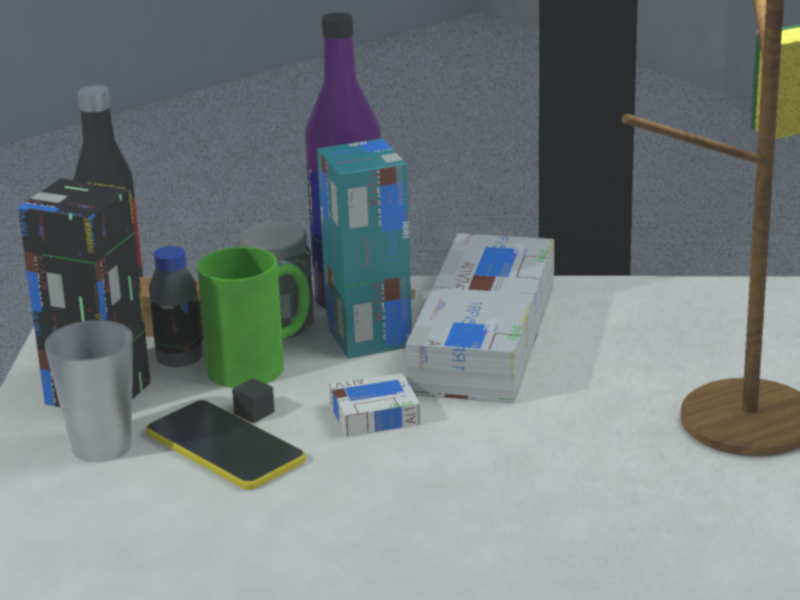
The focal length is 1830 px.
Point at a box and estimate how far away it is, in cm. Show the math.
Location: (481, 318)
Endpoints: (427, 298), (537, 334)
Size in the image = √((537 − 427)² + (334 − 298)²) = 116 px
Real size ≈ 11.5 cm
Distance from the camera = focal length × real size ÷ size in the image = 1830 × 11.5 ÷ 116 = 181.4 cm
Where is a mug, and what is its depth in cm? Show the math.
Location: (245, 314)
Endpoints: (250, 247), (262, 381)
Size in the image = √((262 − 250)² + (381 − 247)²) = 135 px
Real size ≈ 12.8 cm
Distance from the camera = focal length × real size ÷ size in the image = 1830 × 12.8 ÷ 135 = 173.5 cm
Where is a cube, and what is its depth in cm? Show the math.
Location: (253, 400)
Endpoints: (251, 379), (255, 422)
Size in the image = √((255 − 251)² + (422 − 379)²) = 43 px
Real size ≈ 4.1 cm
Distance from the camera = focal length × real size ÷ size in the image = 1830 × 4.1 ÷ 43 = 174.5 cm
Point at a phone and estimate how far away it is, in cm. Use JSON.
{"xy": [226, 444], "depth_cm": 162.6}
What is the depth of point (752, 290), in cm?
158.2
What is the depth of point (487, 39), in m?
5.377
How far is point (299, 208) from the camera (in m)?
4.307
